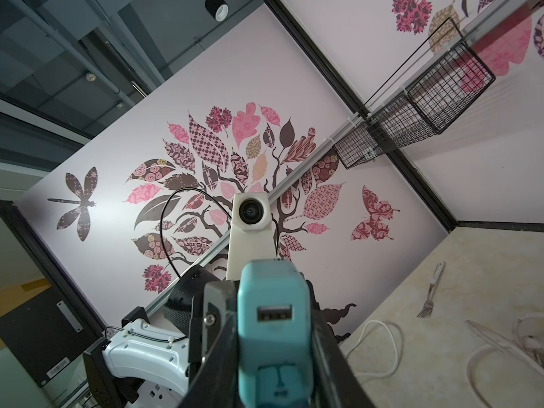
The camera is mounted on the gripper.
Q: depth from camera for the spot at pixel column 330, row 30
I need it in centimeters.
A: 65.8
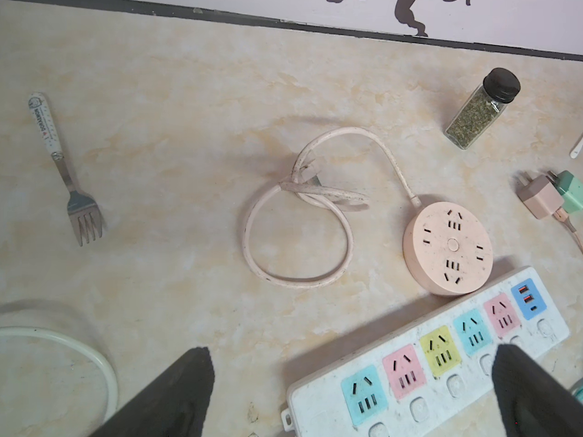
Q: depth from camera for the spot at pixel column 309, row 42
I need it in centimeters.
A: 45.2
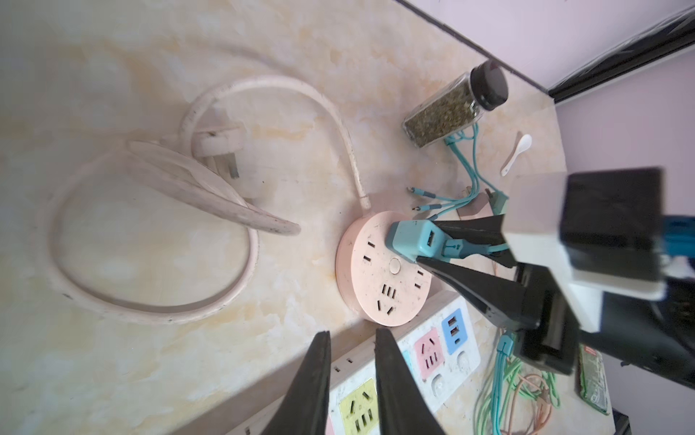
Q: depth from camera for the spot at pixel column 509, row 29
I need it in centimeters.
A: 46.4
